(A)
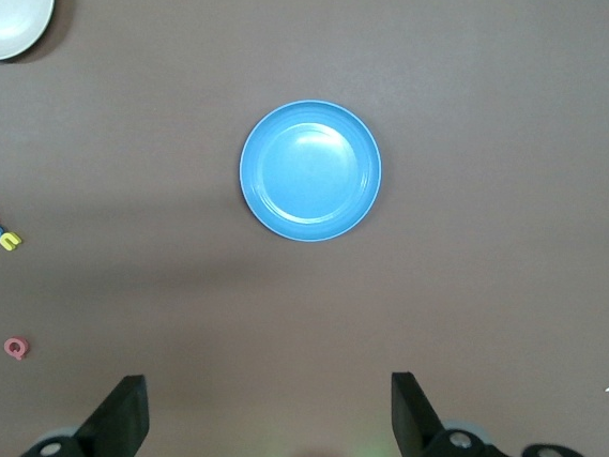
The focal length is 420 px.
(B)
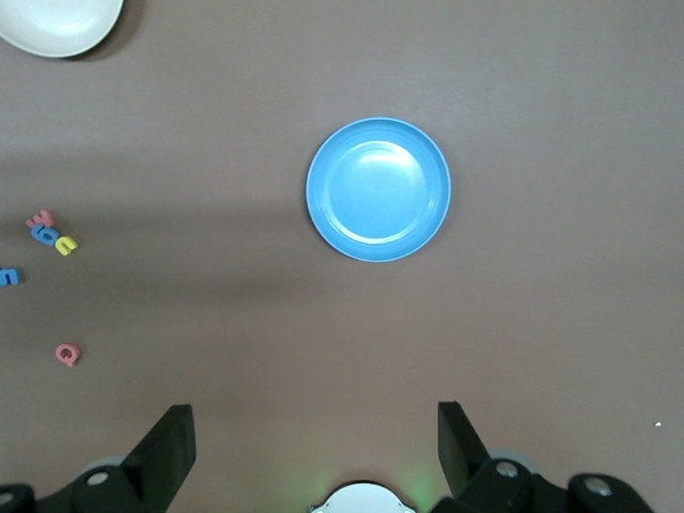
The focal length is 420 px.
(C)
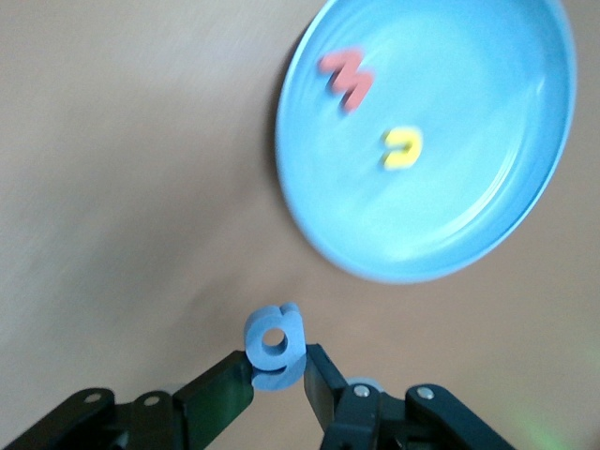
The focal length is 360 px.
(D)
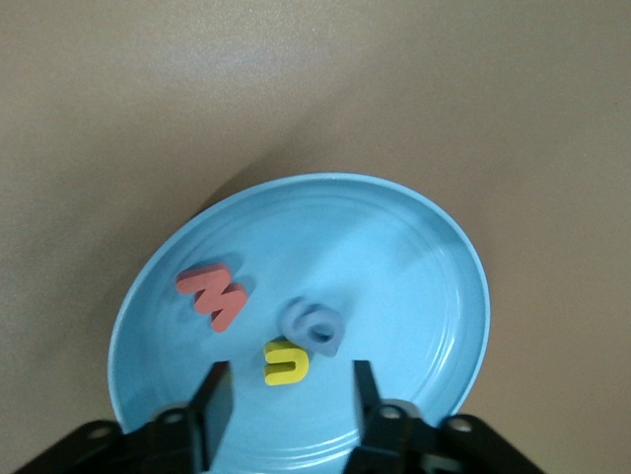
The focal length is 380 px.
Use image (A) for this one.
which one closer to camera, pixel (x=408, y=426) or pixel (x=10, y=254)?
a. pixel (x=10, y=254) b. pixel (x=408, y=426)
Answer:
b
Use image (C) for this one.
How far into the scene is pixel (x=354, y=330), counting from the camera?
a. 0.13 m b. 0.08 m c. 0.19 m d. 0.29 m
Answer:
d
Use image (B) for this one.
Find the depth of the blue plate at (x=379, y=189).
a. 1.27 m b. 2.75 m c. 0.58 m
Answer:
c
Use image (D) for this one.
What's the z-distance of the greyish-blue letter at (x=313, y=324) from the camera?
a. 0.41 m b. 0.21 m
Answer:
b
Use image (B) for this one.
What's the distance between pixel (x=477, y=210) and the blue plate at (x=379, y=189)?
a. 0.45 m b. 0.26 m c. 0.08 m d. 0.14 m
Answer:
d
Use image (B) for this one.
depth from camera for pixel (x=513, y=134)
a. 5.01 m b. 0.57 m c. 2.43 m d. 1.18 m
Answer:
b
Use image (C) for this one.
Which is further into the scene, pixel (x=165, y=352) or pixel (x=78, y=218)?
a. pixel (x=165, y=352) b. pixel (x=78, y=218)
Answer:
a
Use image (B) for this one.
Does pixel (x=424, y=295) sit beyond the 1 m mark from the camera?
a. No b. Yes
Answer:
a
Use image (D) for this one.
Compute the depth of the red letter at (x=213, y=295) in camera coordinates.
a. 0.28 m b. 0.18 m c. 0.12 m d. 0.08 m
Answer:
b
